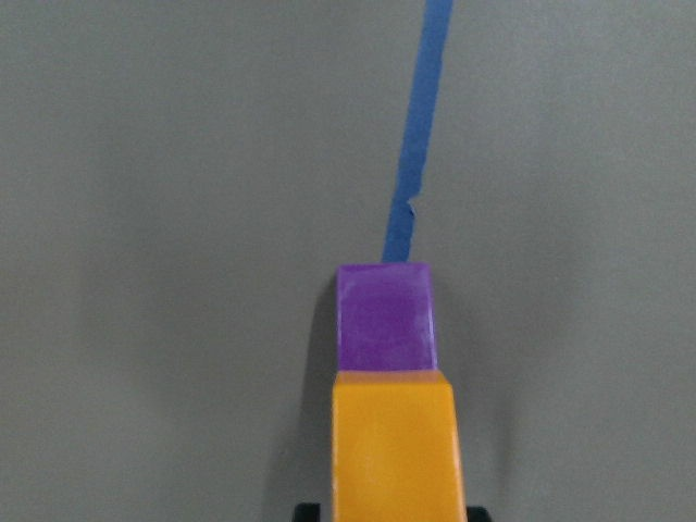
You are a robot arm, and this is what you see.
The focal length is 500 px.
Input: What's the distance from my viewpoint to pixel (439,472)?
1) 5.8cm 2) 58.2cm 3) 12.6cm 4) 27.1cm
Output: 3
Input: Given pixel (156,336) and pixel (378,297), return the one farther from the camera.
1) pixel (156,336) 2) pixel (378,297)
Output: 1
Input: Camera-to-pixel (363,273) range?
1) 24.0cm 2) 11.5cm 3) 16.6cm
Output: 3
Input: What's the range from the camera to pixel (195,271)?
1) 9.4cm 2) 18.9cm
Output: 2
